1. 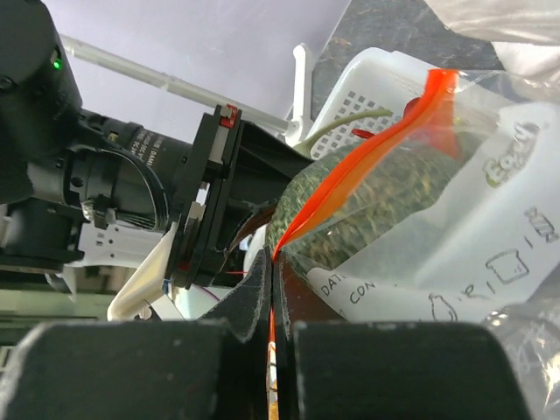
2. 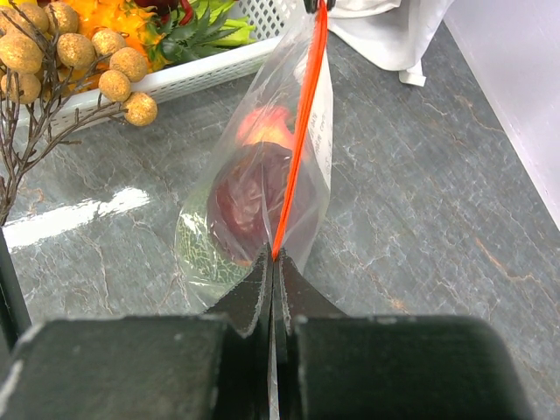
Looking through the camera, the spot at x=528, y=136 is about 0.552m away.
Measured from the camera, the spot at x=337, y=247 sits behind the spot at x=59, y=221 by 0.080m.
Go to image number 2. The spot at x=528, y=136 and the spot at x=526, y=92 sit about 0.071m from each other.
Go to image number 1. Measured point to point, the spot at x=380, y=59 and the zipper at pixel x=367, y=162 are 0.241m apart.
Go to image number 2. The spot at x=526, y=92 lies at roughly 0.534m from the camera.
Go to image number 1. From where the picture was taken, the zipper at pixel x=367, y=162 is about 0.152m away.
